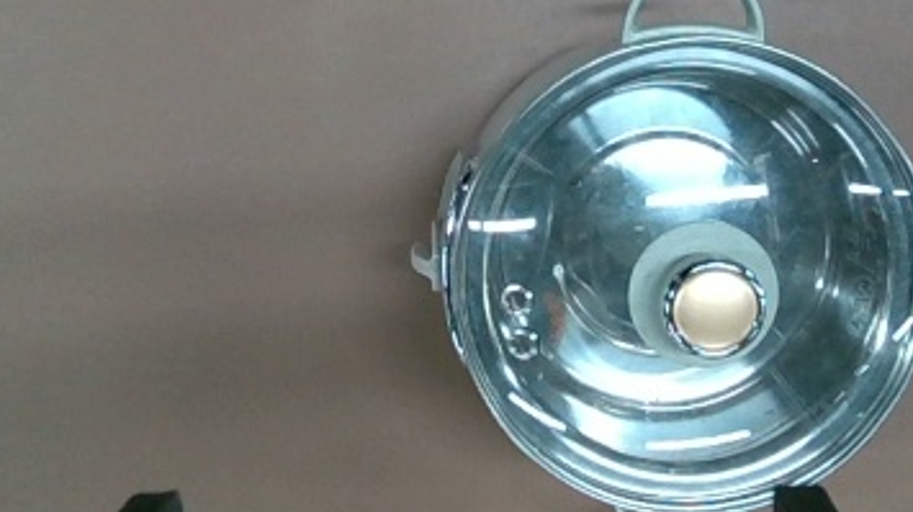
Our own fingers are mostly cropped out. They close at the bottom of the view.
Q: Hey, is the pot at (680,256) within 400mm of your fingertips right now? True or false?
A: True
